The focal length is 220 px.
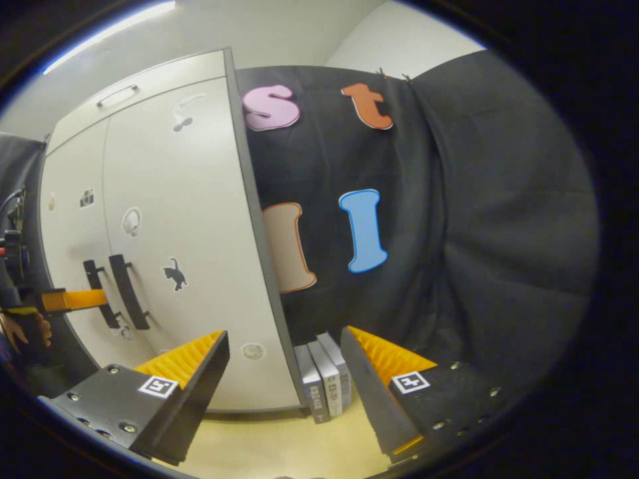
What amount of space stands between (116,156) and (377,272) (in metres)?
0.791

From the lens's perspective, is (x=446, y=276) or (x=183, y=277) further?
(x=446, y=276)

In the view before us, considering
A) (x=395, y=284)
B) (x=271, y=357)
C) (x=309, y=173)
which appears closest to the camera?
(x=271, y=357)

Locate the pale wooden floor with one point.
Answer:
(268,446)

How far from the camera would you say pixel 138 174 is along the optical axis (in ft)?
0.752

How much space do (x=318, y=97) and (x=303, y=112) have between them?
0.348ft

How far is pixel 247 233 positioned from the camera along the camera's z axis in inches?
11.46

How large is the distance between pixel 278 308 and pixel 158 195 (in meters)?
0.274

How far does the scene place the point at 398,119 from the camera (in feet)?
2.108

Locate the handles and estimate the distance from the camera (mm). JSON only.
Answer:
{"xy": [127, 291], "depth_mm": 207}

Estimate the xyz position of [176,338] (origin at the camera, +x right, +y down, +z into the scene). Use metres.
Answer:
(-0.234, 0.192, 0.264)

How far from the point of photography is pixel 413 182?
25.92 inches

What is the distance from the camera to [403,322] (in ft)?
2.575

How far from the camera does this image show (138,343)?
239 millimetres

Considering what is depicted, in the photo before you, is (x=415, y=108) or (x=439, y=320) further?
(x=439, y=320)

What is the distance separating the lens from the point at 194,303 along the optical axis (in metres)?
0.271

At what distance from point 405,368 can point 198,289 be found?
0.292m

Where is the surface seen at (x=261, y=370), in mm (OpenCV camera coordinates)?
(-96, 277, 318)

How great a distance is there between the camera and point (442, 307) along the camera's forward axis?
0.773 meters
